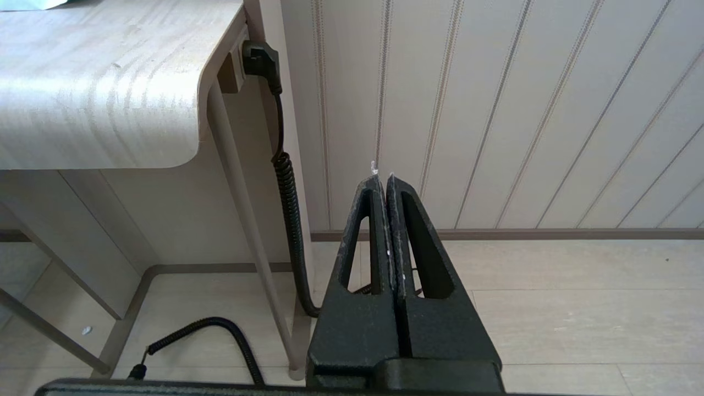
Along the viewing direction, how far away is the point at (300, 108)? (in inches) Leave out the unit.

31.1

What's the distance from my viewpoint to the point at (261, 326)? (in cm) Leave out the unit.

92.2

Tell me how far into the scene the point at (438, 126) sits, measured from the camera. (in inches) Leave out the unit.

33.0

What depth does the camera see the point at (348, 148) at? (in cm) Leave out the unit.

88.5

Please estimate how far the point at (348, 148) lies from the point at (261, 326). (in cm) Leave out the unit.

51.8

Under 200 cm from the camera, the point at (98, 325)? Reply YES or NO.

YES

